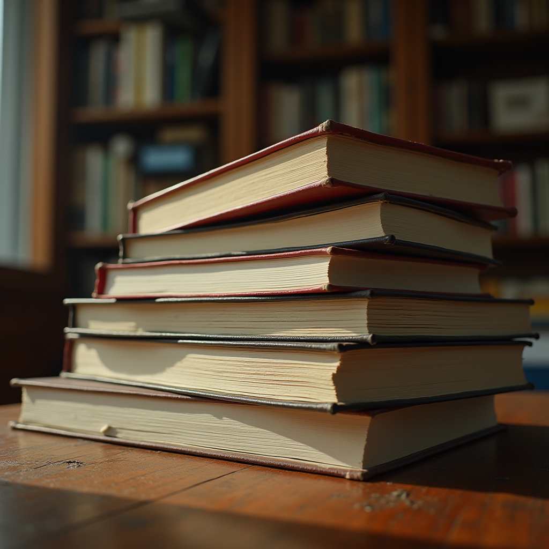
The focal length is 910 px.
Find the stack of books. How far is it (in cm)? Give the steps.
Position in the image: (297, 312)
Edges: (17, 381), (494, 262)
Apparent size = √((494 - 17)² + (381 - 262)²) = 492 px
Physical size ≈ 26.9 cm
Distance = focal length × physical size / apparent size = 910 × 26.9 / 492 = 49.8 cm
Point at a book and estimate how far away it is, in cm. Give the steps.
Position in the image: (251, 427)
Edges: (20, 414), (495, 430)
Apparent size = √((495 - 20)² + (430 - 414)²) = 475 px
Physical size ≈ 25.5 cm
Distance = focal length × physical size / apparent size = 910 × 25.5 / 475 = 48.9 cm
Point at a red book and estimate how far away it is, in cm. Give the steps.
Position in the image: (284, 274)
Edges: (95, 282), (482, 268)
Apparent size = √((482 - 95)² + (282 - 268)²) = 387 px
Physical size ≈ 21.4 cm
Distance = focal length × physical size / apparent size = 910 × 21.4 / 387 = 50.3 cm
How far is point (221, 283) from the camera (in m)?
0.512
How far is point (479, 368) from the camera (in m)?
0.530
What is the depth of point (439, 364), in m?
0.497
